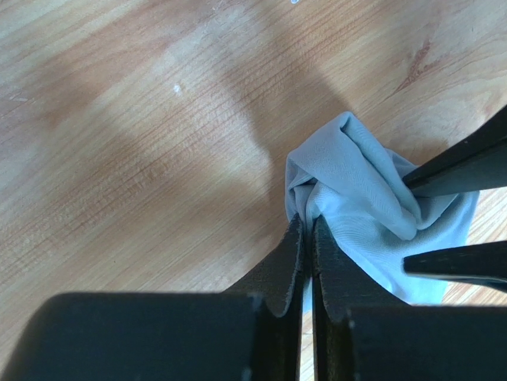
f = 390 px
Is the cloth at (362, 189) to the gripper's left or to its right? -> I'm going with right.
